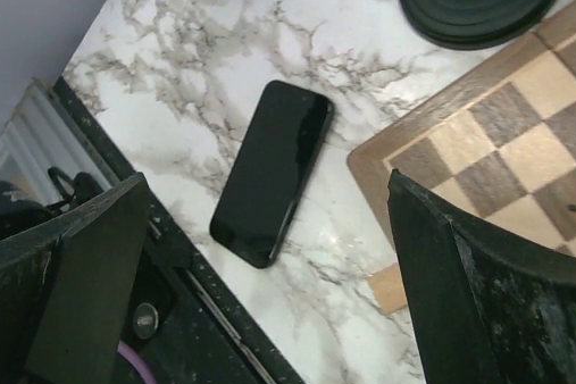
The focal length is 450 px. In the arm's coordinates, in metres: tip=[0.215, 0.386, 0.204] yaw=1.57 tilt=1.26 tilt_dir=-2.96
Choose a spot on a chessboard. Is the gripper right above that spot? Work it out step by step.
Chessboard: at (531, 143)
Going straight down, the gripper lands at: (417, 234)
Error right in the image: about 0.078 m
Error up in the image: about 0.044 m
Image right, in the arm's axes = (cos(yaw), sin(yaw)) = (cos(1.57), sin(1.57)) = (0.001, 1.000)
Image up, in the arm's axes = (-sin(yaw), cos(yaw)) = (-1.000, 0.001)
Move = error right * image right + error up * image up = 0.078 * (0.001, 1.000) + 0.044 * (-1.000, 0.001) = (-0.044, 0.078) m
Target = tip + move = (0.215, 0.386) + (-0.044, 0.078) = (0.171, 0.464) m
Length of the move = sqrt((-0.044)^2 + 0.078^2) = 0.090 m
Lined up (within 0.02 m)? 0.090 >= 0.02, so no
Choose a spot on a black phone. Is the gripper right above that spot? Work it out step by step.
Black phone: at (291, 117)
Going straight down, the gripper lands at: (417, 234)
Error right in the image: about -0.089 m
Error up in the image: about 0.098 m
Image right, in the arm's axes = (cos(yaw), sin(yaw)) = (cos(1.57), sin(1.57)) = (0.001, 1.000)
Image up, in the arm's axes = (-sin(yaw), cos(yaw)) = (-1.000, 0.001)
Move = error right * image right + error up * image up = -0.089 * (0.001, 1.000) + 0.098 * (-1.000, 0.001) = (-0.098, -0.089) m
Target = tip + move = (0.215, 0.386) + (-0.098, -0.089) = (0.117, 0.297) m
Length of the move = sqrt((-0.098)^2 + (-0.089)^2) = 0.132 m
Lined up (within 0.02 m)? 0.132 >= 0.02, so no
